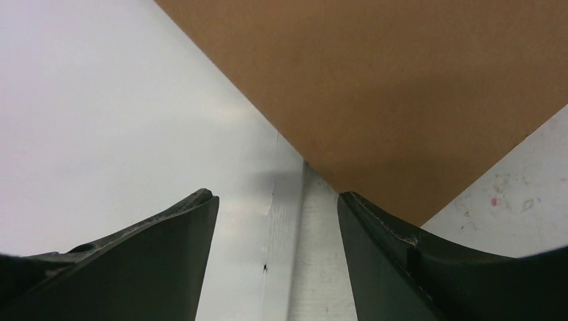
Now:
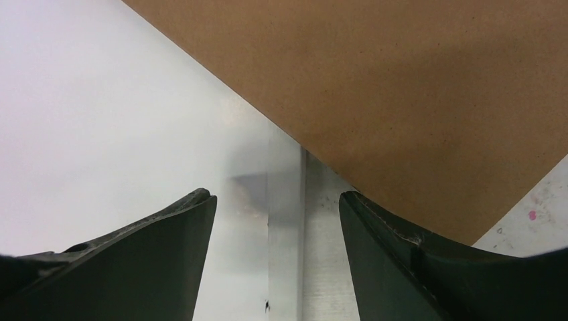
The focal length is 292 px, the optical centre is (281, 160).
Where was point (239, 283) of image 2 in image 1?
[239, 250]
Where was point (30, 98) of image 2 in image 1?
[60, 69]
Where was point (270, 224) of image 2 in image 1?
[272, 197]
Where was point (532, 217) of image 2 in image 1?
[494, 204]
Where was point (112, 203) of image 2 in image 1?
[128, 171]
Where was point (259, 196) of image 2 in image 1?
[265, 172]
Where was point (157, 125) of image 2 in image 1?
[178, 102]
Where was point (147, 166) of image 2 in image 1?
[165, 138]
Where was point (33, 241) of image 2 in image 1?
[47, 202]
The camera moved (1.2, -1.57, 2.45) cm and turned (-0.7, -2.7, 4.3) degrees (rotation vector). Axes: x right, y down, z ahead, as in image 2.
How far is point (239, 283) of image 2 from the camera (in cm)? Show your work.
Match in image 1: (239, 250)
Lens distortion: small
Corrected for the turn = (239, 250) rotated by (0.7, 2.7, -4.3) degrees = (260, 248)
Shift in y = 248 − 283 = -35 px
Pixels from centre = 248 − 160 = 88 px
Depth = (focal length × move down − pixels from centre × move ahead) ÷ shift = (292 × (-1.57) − 88 × 2.45) ÷ (-35) = (-458.44 − 215.6) ÷ (-35) = -674.04 ÷ (-35) = 19.3 cm
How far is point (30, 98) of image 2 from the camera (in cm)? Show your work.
Match in image 1: (60, 69)
Lens distortion: small
Corrected for the turn = (60, 69) rotated by (0.7, 2.7, -4.3) degrees = (74, 84)
Shift in x = 74 − 30 = 44 px
Pixels from centre = 74 − 281 = -207 px
Depth = (focal length × move right − pixels from centre × move ahead) ÷ shift = (292 × 1.2 − (-207) × 2.45) ÷ 44 = (350.4 − (-507.15)) ÷ 44 = 857.55 ÷ 44 = 19.5 cm
